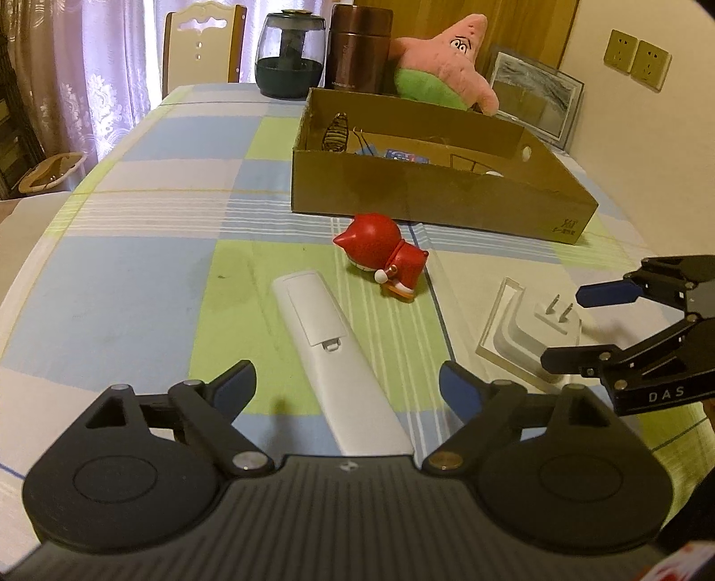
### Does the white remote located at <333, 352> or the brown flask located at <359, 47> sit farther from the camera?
I'd go with the brown flask.

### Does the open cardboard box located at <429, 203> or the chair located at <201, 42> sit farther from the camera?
I'd go with the chair.

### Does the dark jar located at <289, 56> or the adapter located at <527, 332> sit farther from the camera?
I'd go with the dark jar.

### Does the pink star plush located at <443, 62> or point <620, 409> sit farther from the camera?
I'd go with the pink star plush located at <443, 62>.

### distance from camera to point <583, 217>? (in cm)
I'd say 30.8 centimeters.

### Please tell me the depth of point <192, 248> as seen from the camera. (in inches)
That's 10.0 inches.

